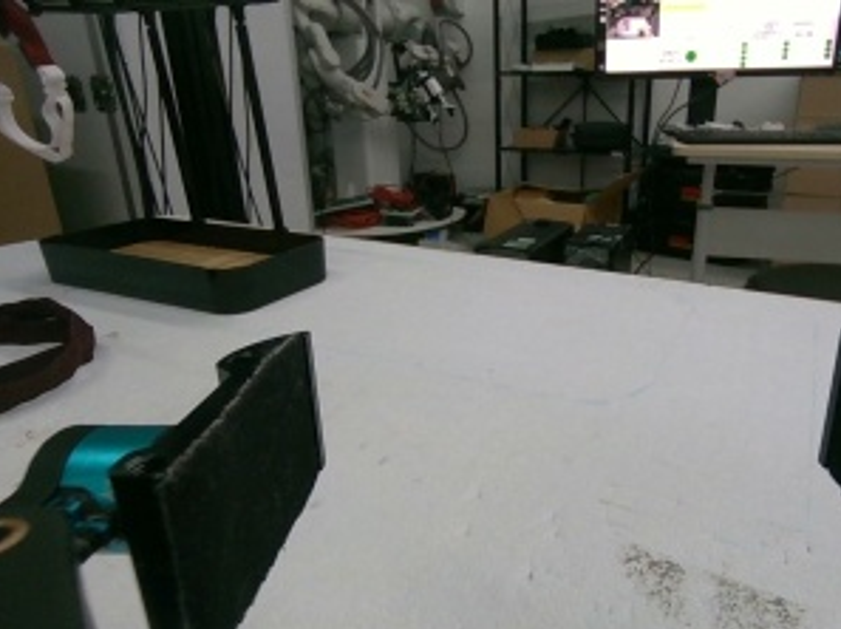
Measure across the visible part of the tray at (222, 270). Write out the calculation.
Real span ~ 20.0 cm
Edges: (41, 242), (318, 281)
Span in the image = sqrt((318 - 41)**2 + (281 - 242)**2) = 280 px
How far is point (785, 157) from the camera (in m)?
1.29
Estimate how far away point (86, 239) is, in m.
0.48
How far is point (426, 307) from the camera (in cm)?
39.5
